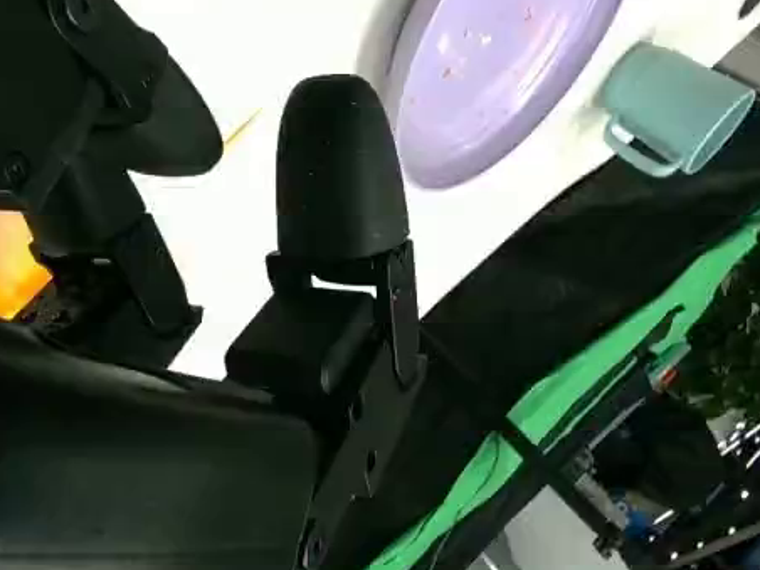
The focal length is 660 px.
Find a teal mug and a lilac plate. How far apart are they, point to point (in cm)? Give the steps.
Teal mug: pixel (668, 101), depth ≈ 51.0 cm
Lilac plate: pixel (515, 9), depth ≈ 37.1 cm
Offset in the image plane ≈ 16.0 cm
Depth offset = 51.0 − 37.1 = 13.9 cm
Straight-line distance = √(offset in the image plane² + depth offset²) = √(16.0² + 13.9²) = 21.2 cm
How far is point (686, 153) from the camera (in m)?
0.507
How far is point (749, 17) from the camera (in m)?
0.688
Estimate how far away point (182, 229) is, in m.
0.308
